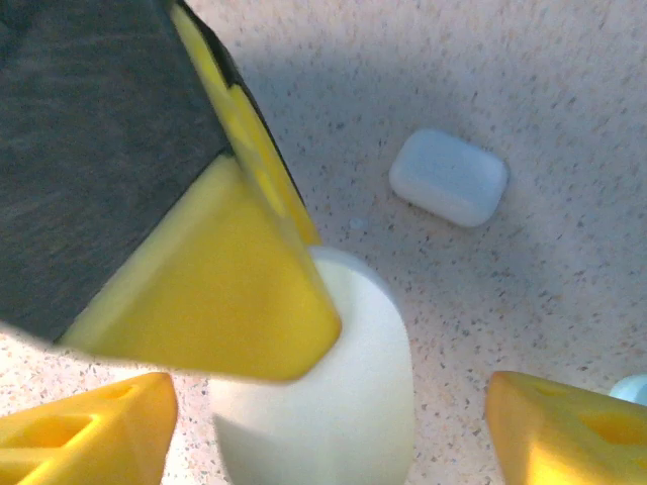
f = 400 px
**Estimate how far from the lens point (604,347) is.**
200 mm

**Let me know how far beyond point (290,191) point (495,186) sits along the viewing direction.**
96 mm

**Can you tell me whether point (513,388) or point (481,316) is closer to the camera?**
point (513,388)

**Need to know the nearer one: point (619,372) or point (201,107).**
point (201,107)

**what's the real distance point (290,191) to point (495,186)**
140 mm

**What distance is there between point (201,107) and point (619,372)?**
234 mm

